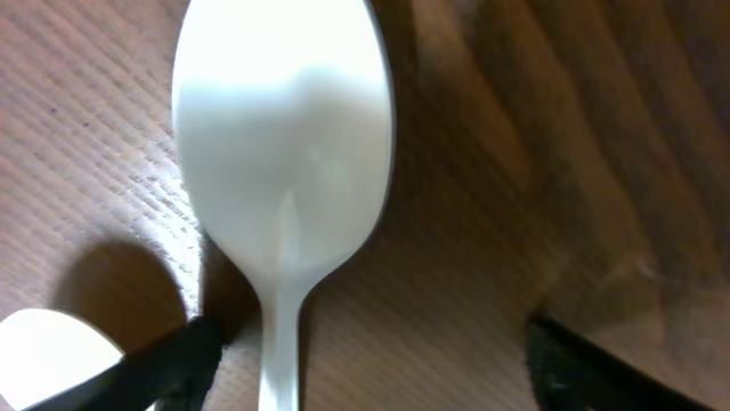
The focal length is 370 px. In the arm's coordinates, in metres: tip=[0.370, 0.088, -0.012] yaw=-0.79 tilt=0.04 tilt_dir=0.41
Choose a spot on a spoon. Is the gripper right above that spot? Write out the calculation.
Spoon: at (282, 106)
Where the gripper would land: (363, 329)
Error right in the picture: about -0.015 m
Error up in the picture: about 0.059 m
Picture right, in the arm's axes = (cos(yaw), sin(yaw)) = (cos(-0.79), sin(-0.79)) = (0.704, -0.710)
Picture up, in the arm's axes = (-sin(yaw), cos(yaw)) = (0.710, 0.704)
Move = error right * picture right + error up * picture up = -0.015 * (0.704, -0.710) + 0.059 * (0.710, 0.704) = (0.031, 0.052) m
New position = tip + move = (0.370, 0.088) + (0.031, 0.052) = (0.401, 0.140) m
Length of the move = sqrt(0.031^2 + 0.052^2) = 0.061 m
Lined up (within 0.02 m)? 0.061 >= 0.02, so no
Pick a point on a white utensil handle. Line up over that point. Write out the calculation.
White utensil handle: at (277, 389)
Where the gripper would land: (363, 329)
Error right in the picture: about -0.024 m
Error up in the picture: about -0.020 m
Picture right, in the arm's axes = (cos(yaw), sin(yaw)) = (cos(-0.79), sin(-0.79)) = (0.704, -0.710)
Picture up, in the arm's axes = (-sin(yaw), cos(yaw)) = (0.710, 0.704)
Move = error right * picture right + error up * picture up = -0.024 * (0.704, -0.710) + (-0.020) * (0.710, 0.704) = (-0.031, 0.003) m
New position = tip + move = (0.370, 0.088) + (-0.031, 0.003) = (0.339, 0.091) m
Length of the move = sqrt((-0.031)^2 + 0.003^2) = 0.031 m
Already lined up (within 0.02 m)? 0.031 >= 0.02, so no
